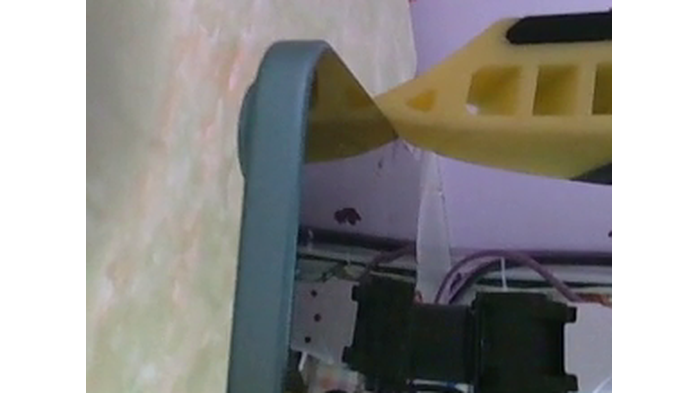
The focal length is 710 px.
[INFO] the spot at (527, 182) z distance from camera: 34 in.
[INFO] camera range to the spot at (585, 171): 7 in.
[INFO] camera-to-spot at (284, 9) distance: 14 in.
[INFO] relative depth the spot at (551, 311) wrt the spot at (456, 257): -17 in.
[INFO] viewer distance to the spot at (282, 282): 3 in.
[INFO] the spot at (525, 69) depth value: 6 in.
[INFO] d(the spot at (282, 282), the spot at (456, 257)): 35 in.
